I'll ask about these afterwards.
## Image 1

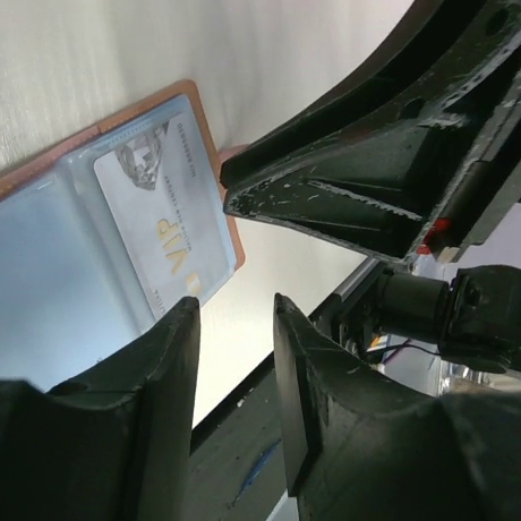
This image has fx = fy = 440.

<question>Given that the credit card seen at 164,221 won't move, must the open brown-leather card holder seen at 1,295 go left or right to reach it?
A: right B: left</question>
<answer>A</answer>
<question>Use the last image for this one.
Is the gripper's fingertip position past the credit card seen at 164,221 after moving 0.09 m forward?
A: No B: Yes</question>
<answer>B</answer>
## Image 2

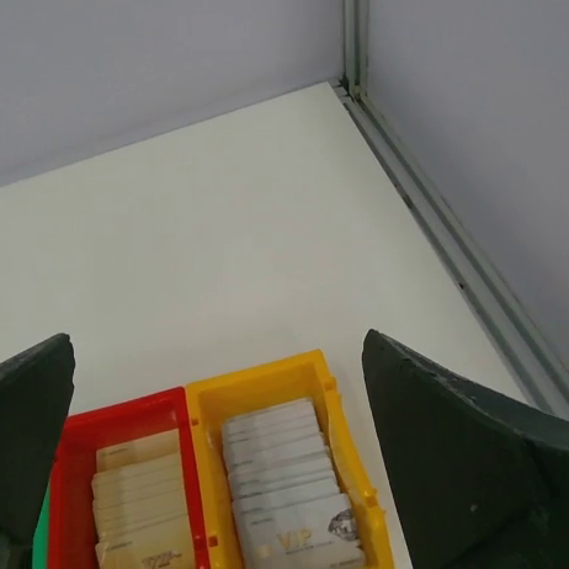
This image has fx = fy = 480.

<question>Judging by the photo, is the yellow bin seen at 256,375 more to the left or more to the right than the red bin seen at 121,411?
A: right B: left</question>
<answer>A</answer>
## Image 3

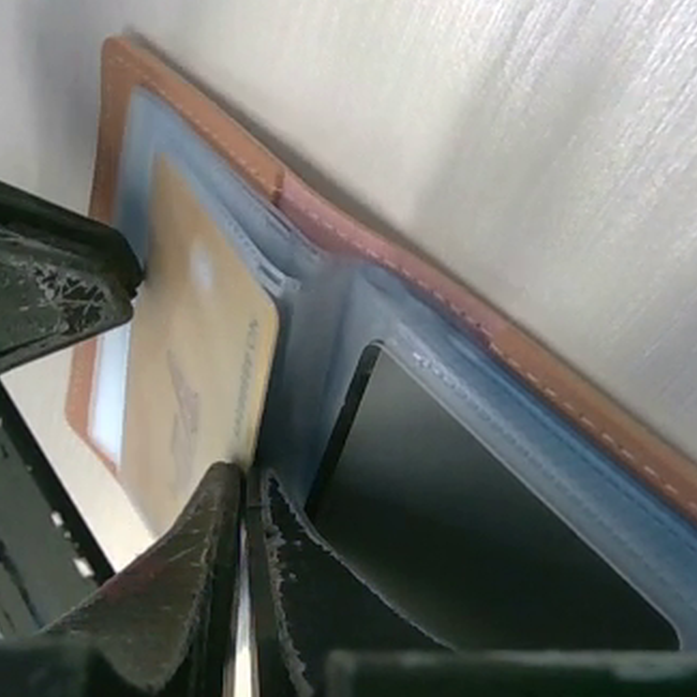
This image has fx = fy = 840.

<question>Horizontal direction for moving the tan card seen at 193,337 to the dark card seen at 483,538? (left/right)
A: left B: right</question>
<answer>B</answer>
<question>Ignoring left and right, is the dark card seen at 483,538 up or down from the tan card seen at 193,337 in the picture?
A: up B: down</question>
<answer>B</answer>
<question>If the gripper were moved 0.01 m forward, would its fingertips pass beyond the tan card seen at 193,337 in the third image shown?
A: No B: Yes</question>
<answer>A</answer>
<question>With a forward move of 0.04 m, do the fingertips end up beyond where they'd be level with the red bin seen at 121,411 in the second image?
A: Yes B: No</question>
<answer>B</answer>
